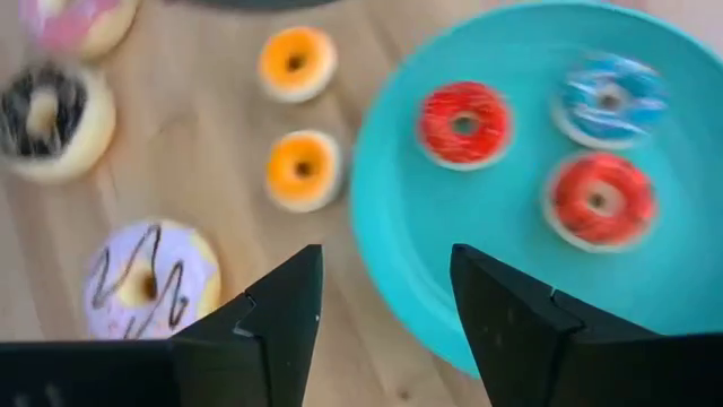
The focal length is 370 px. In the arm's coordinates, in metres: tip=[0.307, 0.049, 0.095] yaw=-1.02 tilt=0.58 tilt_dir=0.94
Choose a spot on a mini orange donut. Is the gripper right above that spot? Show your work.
Mini orange donut: pixel (297, 61)
Spot straight below the gripper: (421, 264)
Error right in the image ~ -0.071 m
Error up in the image ~ 0.123 m
Image right, in the arm's axes = (cos(yaw), sin(yaw)) = (cos(-1.02), sin(-1.02)) = (0.523, -0.852)
Image up, in the arm's axes = (-sin(yaw), cos(yaw)) = (0.852, 0.523)
Move = error right * image right + error up * image up = -0.071 * (0.523, -0.852) + 0.123 * (0.852, 0.523) = (0.068, 0.125) m
Goal = tip + move = (0.307, 0.049) + (0.068, 0.125) = (0.375, 0.174) m
Length of the move = sqrt(0.068**2 + 0.125**2) = 0.142 m
Lined up (within 0.02 m)? 0.142 >= 0.02, so no
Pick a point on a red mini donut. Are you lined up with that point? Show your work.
Red mini donut: pixel (465, 131)
Spot straight below the gripper: (421, 264)
Error right in the image ~ 0.026 m
Error up in the image ~ 0.071 m
Image right, in the arm's axes = (cos(yaw), sin(yaw)) = (cos(-1.02), sin(-1.02)) = (0.523, -0.852)
Image up, in the arm's axes = (-sin(yaw), cos(yaw)) = (0.852, 0.523)
Move = error right * image right + error up * image up = 0.026 * (0.523, -0.852) + 0.071 * (0.852, 0.523) = (0.074, 0.015) m
Goal = tip + move = (0.307, 0.049) + (0.074, 0.015) = (0.381, 0.064) m
Length of the move = sqrt(0.074**2 + 0.015**2) = 0.076 m
Lined up (within 0.02 m)? 0.076 >= 0.02, so no
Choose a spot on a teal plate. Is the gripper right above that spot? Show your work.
Teal plate: pixel (427, 207)
Spot straight below the gripper: (421, 264)
Error right in the image ~ 0.004 m
Error up in the image ~ 0.033 m
Image right, in the arm's axes = (cos(yaw), sin(yaw)) = (cos(-1.02), sin(-1.02)) = (0.523, -0.852)
Image up, in the arm's axes = (-sin(yaw), cos(yaw)) = (0.852, 0.523)
Move = error right * image right + error up * image up = 0.004 * (0.523, -0.852) + 0.033 * (0.852, 0.523) = (0.030, 0.014) m
Goal = tip + move = (0.307, 0.049) + (0.030, 0.014) = (0.337, 0.063) m
Length of the move = sqrt(0.030**2 + 0.014**2) = 0.033 m
Lined up (within 0.02 m)? 0.033 >= 0.02, so no
